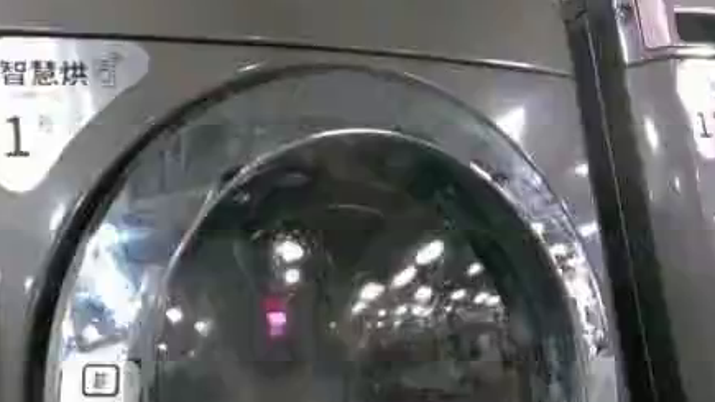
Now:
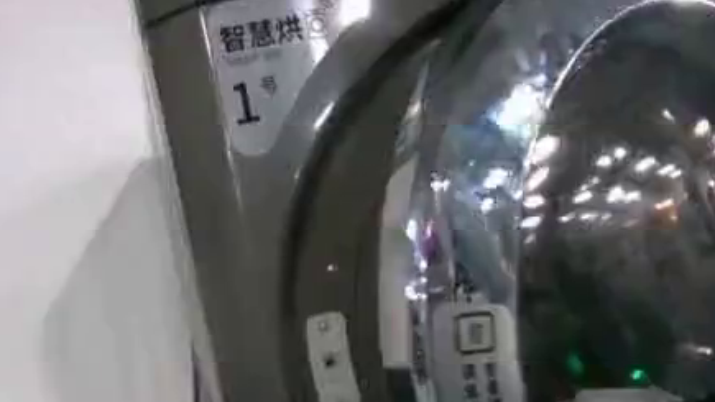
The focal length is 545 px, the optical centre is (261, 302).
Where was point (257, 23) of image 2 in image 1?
[41, 63]
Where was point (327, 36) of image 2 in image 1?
[113, 88]
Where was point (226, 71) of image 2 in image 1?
[0, 102]
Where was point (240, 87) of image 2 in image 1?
[14, 121]
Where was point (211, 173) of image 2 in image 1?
out of view
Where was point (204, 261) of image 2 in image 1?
out of view
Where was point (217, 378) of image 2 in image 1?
out of view
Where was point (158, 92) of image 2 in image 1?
out of view
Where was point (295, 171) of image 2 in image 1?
[59, 211]
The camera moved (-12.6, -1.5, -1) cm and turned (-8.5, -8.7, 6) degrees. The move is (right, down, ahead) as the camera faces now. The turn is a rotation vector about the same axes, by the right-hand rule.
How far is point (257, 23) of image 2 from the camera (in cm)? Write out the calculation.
Match in image 1: (41, 63)
Lens distortion: small
Corrected for the turn = (41, 63) rotated by (8.5, 8.7, -6) degrees = (92, -3)
Disparity in x = 92 - 257 = -165 px
Pixels from centre = 92 - 261 = -169 px
Depth = (focal length * move right - pixels from centre * move ahead) / disparity = (545 * (-12.6) - (-169) * (-1)) / (-165) = (-6867 - 169) / (-165) = -7036 / (-165) = 42.6 cm
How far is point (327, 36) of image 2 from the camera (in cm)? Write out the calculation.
Match in image 1: (113, 88)
Lens distortion: small
Corrected for the turn = (113, 88) rotated by (8.5, 8.7, -6) degrees = (165, 11)
Disparity in x = 165 - 327 = -162 px
Pixels from centre = 165 - 261 = -96 px
Depth = (focal length * move right - pixels from centre * move ahead) / disparity = (545 * (-12.6) - (-96) * (-1)) / (-162) = (-6867 - 96) / (-162) = -6963 / (-162) = 43.0 cm
